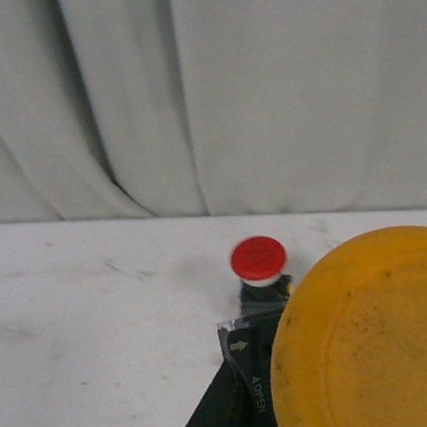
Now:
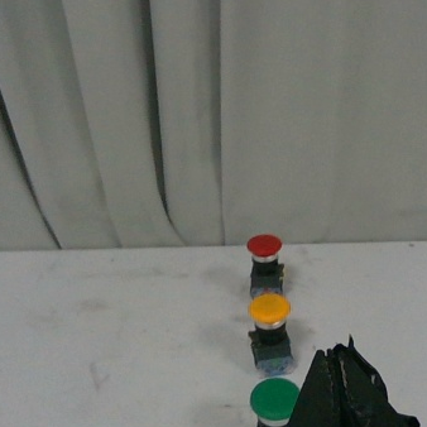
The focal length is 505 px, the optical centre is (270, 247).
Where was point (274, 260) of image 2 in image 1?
[272, 285]
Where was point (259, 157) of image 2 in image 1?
[249, 99]
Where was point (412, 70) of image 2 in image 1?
out of view
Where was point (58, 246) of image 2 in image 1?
out of view
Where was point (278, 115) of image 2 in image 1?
[278, 28]
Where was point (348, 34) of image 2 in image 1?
out of view
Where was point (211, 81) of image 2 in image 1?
out of view
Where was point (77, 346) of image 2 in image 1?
out of view
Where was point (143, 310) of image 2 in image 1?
[85, 340]
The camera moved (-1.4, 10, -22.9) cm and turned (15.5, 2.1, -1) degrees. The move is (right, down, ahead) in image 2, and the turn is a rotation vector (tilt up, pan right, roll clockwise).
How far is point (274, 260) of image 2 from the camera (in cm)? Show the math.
In image 1: (272, 285)
Lens distortion: small
Corrected for the turn = (272, 285) rotated by (-15.5, -2.1, 1) degrees = (251, 429)
Shift in y = 429 - 260 = 169 px
Pixels from centre = 429 - 247 = 182 px
Depth = (focal length · move down - pixels from centre · move ahead) / shift = (505 · 10 - 182 · (-22.9)) / 169 = (5050 - (-4167.8)) / 169 = 9217.8 / 169 = 54.5 cm
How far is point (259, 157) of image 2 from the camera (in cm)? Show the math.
In image 1: (249, 99)
Lens distortion: small
Corrected for the turn = (249, 99) rotated by (-15.5, -2.1, 1) degrees = (233, 239)
Shift in y = 239 - 157 = 82 px
Pixels from centre = 239 - 247 = -8 px
Depth = (focal length · move down - pixels from centre · move ahead) / shift = (505 · 10 - (-8) · (-22.9)) / 82 = (5050 - 183.2) / 82 = 4866.8 / 82 = 59.4 cm
